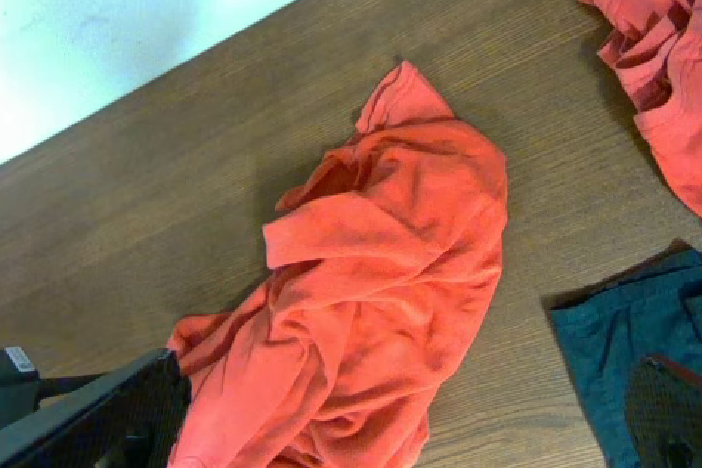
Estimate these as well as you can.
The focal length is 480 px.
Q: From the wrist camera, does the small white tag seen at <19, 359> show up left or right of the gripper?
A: Left
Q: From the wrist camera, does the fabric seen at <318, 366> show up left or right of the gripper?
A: Left
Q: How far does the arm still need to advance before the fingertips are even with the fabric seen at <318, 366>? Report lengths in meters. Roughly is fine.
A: 0.21 m
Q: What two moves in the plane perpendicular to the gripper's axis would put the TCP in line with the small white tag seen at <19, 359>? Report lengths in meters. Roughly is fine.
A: 0.25 m to the left and 0.15 m down
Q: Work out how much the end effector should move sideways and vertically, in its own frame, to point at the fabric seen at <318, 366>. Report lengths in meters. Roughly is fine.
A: 0.07 m to the left and 0.20 m down
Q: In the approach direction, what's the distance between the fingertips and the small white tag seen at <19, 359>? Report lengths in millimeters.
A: 162 mm
